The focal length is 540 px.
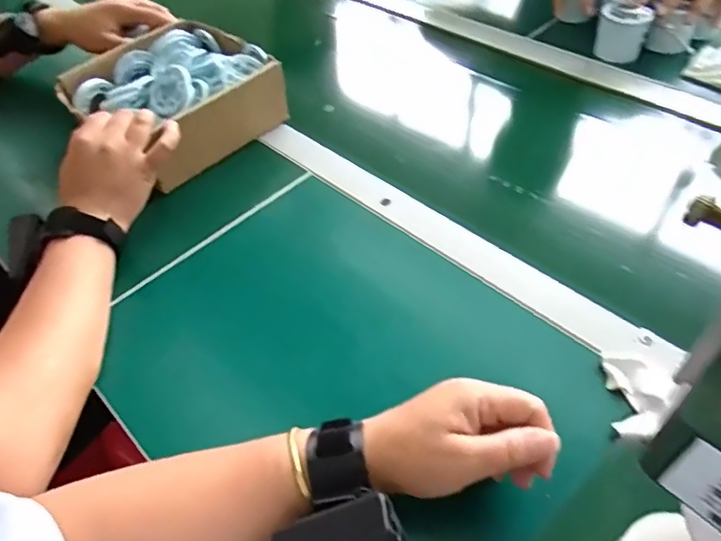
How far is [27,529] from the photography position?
0.284m

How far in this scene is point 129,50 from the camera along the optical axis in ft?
2.216

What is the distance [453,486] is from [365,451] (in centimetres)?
5.5

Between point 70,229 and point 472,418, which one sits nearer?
point 472,418

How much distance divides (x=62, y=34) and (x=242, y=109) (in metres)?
0.333

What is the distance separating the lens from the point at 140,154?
20.26 inches

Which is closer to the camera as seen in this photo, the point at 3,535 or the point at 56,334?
the point at 3,535

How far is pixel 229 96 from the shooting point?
0.577 meters

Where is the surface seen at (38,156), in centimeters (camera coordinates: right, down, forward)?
(-50.2, -17.8, 83.2)

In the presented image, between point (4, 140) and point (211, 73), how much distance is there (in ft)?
1.217

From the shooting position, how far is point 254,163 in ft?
2.036

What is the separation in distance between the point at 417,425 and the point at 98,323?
28.1cm

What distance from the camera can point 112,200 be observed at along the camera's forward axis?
50.9cm

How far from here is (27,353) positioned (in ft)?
1.294

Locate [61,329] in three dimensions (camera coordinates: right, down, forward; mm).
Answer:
(-236, 47, 418)

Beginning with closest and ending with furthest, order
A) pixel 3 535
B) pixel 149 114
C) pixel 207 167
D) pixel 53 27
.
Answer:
pixel 3 535
pixel 149 114
pixel 207 167
pixel 53 27

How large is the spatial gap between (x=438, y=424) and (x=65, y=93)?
0.586 meters

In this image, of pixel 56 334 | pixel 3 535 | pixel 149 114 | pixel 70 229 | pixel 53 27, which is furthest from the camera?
pixel 53 27

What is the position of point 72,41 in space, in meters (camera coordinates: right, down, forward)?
(-0.400, -0.318, 0.748)

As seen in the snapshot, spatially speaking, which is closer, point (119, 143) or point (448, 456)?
point (448, 456)

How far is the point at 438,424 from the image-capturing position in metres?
0.316

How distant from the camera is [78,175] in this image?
0.494 m

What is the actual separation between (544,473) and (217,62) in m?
0.563
